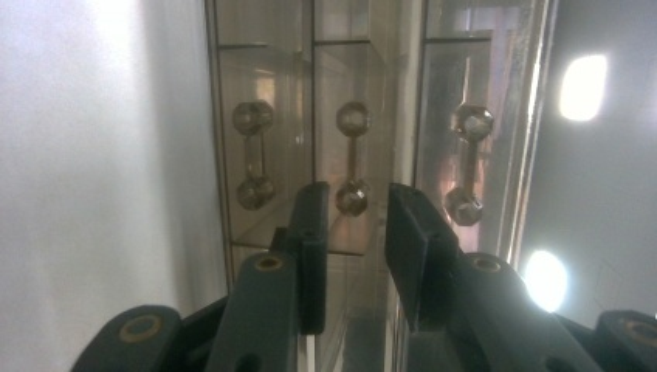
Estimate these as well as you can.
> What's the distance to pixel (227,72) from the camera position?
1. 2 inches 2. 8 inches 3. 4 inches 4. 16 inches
3. 4 inches
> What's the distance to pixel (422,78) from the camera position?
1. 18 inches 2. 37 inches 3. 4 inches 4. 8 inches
3. 4 inches
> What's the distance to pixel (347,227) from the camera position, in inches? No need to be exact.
4 inches
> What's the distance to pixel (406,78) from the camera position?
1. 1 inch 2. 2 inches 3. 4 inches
3. 4 inches
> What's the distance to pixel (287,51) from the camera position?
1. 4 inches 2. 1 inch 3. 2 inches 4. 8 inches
1. 4 inches
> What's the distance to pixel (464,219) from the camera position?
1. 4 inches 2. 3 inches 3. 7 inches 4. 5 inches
1. 4 inches
